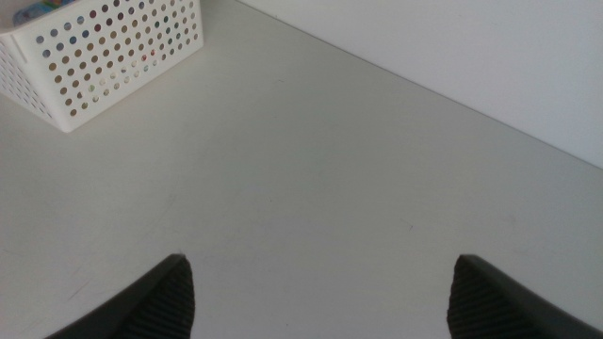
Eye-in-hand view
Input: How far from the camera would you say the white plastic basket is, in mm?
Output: 461 mm
